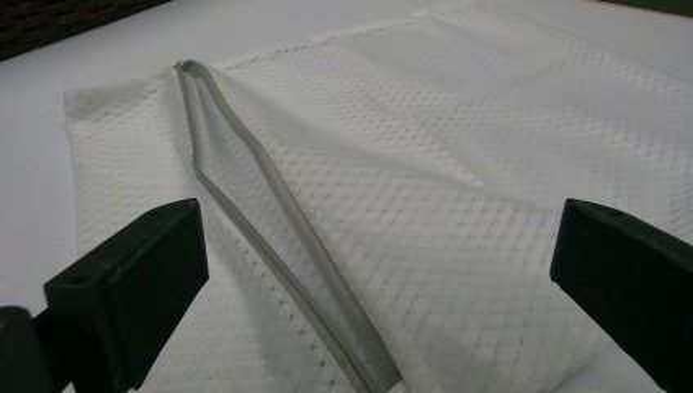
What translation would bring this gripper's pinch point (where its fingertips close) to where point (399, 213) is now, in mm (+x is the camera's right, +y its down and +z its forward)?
(16, -1, 53)

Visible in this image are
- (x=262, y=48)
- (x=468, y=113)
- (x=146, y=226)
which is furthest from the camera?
(x=262, y=48)

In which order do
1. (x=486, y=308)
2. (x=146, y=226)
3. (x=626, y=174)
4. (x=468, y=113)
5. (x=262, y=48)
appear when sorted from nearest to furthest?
(x=146, y=226) < (x=486, y=308) < (x=626, y=174) < (x=468, y=113) < (x=262, y=48)

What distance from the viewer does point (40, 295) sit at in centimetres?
15.4

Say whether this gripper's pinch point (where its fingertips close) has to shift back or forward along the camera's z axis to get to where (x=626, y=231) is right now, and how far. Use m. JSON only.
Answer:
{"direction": "back", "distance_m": 0.042}

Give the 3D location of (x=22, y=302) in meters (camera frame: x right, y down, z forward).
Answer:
(-0.138, 0.044, 0.150)

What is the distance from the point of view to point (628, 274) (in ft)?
0.230

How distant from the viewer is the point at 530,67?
265mm

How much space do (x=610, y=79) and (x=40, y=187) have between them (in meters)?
0.373

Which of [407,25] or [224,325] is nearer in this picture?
[224,325]

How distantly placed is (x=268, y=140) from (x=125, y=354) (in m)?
0.148

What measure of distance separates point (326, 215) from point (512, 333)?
0.293 feet

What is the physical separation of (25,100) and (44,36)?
0.089m

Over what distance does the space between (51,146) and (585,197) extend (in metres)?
0.310

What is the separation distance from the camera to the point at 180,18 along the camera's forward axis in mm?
341

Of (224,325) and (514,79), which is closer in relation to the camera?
(224,325)

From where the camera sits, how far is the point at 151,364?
7.1cm

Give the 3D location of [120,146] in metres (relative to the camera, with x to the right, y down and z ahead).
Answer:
(-0.138, -0.031, 0.216)

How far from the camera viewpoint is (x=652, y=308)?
6.6 cm

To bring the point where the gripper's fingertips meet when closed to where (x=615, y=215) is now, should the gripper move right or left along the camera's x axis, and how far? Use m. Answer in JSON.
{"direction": "right", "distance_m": 0.051}

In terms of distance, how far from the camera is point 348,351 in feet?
0.441

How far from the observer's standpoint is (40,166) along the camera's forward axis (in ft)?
0.678

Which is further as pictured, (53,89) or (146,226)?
(53,89)

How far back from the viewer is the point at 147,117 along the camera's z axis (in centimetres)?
23.5

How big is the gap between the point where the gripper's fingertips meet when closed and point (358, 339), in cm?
5.2

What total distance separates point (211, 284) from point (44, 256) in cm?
8.5

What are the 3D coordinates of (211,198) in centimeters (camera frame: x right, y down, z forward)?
(-7.0, 0.1, 18.7)
